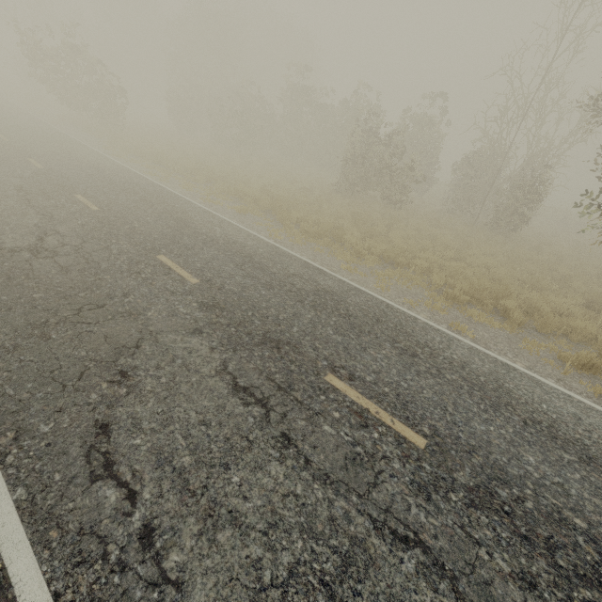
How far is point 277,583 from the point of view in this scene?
258 centimetres

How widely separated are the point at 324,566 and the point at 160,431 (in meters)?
2.21

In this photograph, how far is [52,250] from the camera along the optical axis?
6426mm

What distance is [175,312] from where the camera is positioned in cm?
541

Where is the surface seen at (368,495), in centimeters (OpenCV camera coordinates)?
(74, 214, 332)

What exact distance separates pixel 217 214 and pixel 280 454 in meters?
9.37

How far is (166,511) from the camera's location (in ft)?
9.45

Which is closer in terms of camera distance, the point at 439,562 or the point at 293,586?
the point at 293,586

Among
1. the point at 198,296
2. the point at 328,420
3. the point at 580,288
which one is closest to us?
the point at 328,420

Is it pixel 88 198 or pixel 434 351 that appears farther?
pixel 88 198

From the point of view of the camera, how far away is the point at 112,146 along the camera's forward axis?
18.8m

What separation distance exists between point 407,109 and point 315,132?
858cm

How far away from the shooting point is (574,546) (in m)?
3.28

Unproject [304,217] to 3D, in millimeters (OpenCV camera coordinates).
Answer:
(134, -3392, 12266)

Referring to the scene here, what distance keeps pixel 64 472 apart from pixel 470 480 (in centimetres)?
454

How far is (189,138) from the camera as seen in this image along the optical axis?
86.5ft

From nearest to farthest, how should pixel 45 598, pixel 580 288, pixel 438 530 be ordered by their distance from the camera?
pixel 45 598, pixel 438 530, pixel 580 288

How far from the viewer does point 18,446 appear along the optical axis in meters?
3.14

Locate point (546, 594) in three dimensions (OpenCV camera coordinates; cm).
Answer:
(233, 278, 286)

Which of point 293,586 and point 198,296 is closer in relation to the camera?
point 293,586

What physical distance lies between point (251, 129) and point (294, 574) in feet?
96.0

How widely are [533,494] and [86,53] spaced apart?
30.9 m
